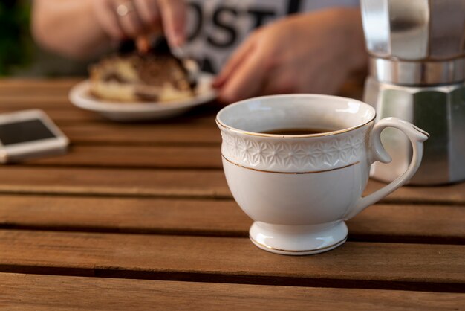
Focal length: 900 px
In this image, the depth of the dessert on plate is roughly 97.8 centimeters.
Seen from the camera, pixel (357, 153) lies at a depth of 60.7 centimeters.
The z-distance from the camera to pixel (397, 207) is 67.7 centimeters.
